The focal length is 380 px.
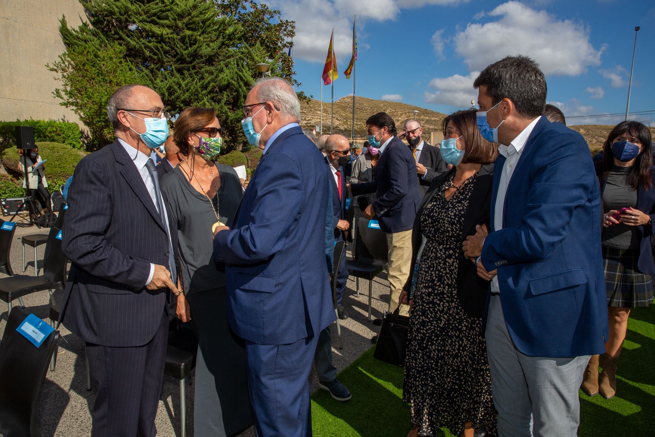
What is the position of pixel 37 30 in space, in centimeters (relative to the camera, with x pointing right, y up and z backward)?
(-1192, 772, -1560)

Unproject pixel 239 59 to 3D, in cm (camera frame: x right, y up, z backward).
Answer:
(-534, 960, -2295)

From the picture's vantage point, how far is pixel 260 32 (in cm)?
2441

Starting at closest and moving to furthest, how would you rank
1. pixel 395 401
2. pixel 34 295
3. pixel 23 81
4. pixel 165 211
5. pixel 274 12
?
pixel 165 211, pixel 395 401, pixel 34 295, pixel 23 81, pixel 274 12

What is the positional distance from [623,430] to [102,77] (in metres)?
18.2

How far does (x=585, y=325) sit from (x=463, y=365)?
0.96 m

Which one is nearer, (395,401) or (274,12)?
(395,401)

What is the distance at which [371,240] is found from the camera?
4.89 meters

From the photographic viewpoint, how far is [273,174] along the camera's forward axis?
1653 mm

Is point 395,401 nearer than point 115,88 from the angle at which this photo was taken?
Yes

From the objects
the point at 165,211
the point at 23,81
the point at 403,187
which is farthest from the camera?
the point at 23,81

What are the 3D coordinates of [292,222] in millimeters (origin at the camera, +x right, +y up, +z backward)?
(-157, -19, -1686)

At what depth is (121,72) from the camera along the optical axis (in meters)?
15.9

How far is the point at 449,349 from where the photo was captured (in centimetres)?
229

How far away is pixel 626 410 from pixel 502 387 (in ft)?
6.50

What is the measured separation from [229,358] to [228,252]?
44.5 inches

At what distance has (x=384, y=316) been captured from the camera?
280 cm

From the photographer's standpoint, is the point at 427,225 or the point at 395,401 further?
the point at 395,401

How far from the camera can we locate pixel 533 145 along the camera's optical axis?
1505 millimetres

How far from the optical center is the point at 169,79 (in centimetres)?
2084

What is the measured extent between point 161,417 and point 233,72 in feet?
73.3

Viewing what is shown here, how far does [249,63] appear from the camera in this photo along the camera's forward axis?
22.6 m

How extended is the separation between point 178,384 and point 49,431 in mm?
913
